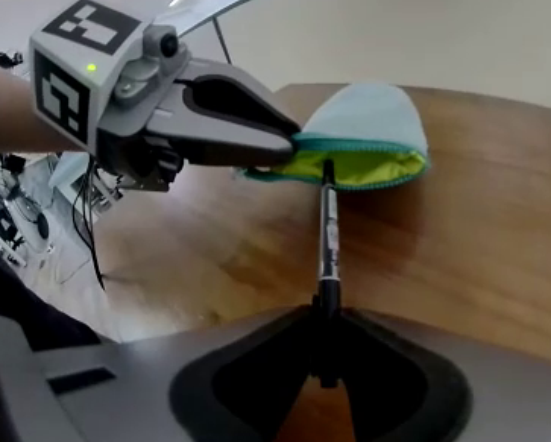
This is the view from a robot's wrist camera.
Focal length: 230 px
[request] How far does the camera sit from the table seen at (x=525, y=201)?
A. 13.4cm B. 7.2cm
[reply] A
[request] What's the distance from my viewpoint to the spot at (x=198, y=296)?
A. 32.1cm B. 13.8cm C. 21.0cm D. 48.9cm
[reply] C
[request] Given the spot at (x=125, y=122) and the spot at (x=225, y=342), return the one closer to the camera.
A. the spot at (x=125, y=122) B. the spot at (x=225, y=342)
[reply] B
[request] I want to know how far the spot at (x=157, y=85) is from the camera.
A. 14.3cm B. 7.9cm
[reply] A
[request] How far is the spot at (x=278, y=219) from me, looking through this camera?
A. 23.8cm B. 2.6cm C. 5.5cm D. 11.5cm
[reply] A
[request] Estimate, in the real 3D scene, the distance from the spot at (x=157, y=85) to the table seen at (x=525, y=201).
A. 106.6cm B. 32.8cm C. 192.0cm D. 59.2cm
[reply] B
